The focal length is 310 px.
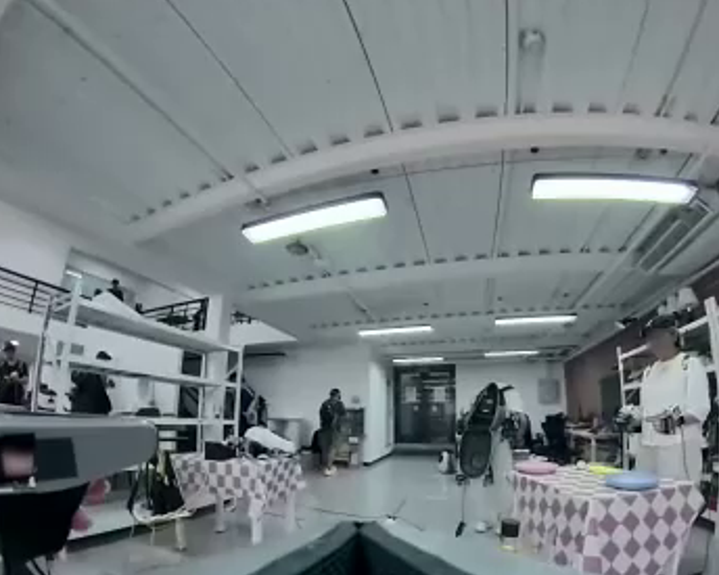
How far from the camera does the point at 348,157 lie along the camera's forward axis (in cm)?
221.2

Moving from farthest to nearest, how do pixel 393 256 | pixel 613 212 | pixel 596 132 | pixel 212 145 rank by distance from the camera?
pixel 393 256 > pixel 613 212 > pixel 212 145 > pixel 596 132

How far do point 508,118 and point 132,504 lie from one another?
135.73 inches

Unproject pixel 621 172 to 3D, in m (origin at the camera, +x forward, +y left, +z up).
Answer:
(2.198, -2.107, 1.063)

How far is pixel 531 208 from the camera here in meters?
2.821

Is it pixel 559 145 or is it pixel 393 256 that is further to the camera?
pixel 393 256

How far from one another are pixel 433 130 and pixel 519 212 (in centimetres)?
135.2

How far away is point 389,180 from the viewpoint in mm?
2645

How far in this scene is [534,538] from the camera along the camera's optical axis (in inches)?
43.02

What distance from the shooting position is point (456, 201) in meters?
2.853

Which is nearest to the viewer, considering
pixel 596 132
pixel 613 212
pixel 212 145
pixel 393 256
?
pixel 596 132

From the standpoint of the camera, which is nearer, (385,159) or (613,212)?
(385,159)

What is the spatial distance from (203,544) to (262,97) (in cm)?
332.6

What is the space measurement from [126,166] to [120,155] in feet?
0.410

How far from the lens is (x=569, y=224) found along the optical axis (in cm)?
297.5

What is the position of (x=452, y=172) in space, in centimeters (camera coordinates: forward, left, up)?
(251.4, -72.9, 93.6)

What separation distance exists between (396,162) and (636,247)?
9.883 ft

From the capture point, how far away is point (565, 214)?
2.834 meters

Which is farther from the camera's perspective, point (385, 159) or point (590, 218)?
point (590, 218)

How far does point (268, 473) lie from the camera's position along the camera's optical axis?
1.856 meters

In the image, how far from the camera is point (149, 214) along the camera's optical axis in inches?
113.06

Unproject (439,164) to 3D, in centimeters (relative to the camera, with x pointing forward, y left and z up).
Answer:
(243.8, -60.9, 96.7)

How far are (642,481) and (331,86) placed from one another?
260.3cm
